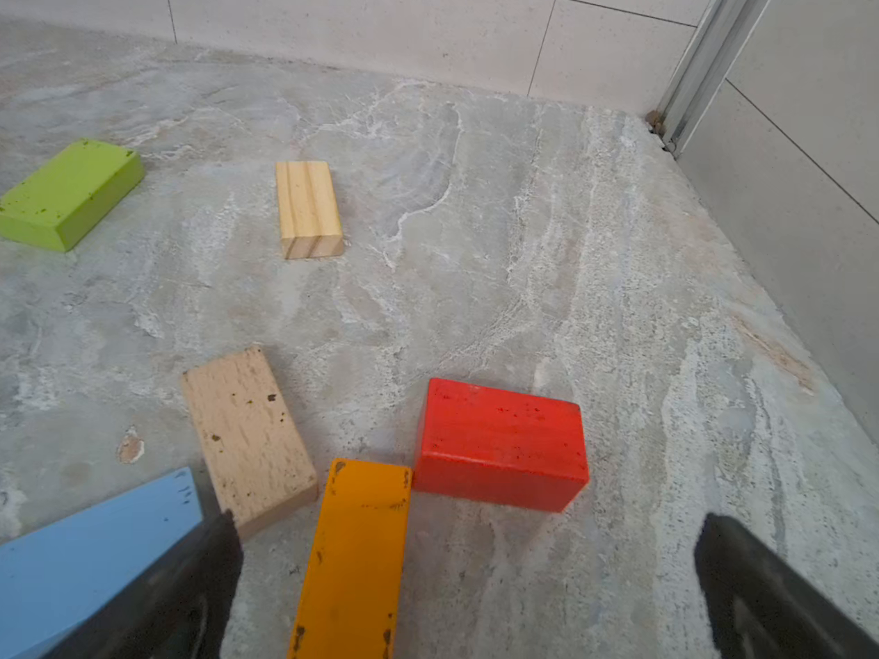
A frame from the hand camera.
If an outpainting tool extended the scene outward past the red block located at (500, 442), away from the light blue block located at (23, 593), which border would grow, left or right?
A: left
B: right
B
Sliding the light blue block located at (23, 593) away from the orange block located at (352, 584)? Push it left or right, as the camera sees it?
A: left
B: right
A
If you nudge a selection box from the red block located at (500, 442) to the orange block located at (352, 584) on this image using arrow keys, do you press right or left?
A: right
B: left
B
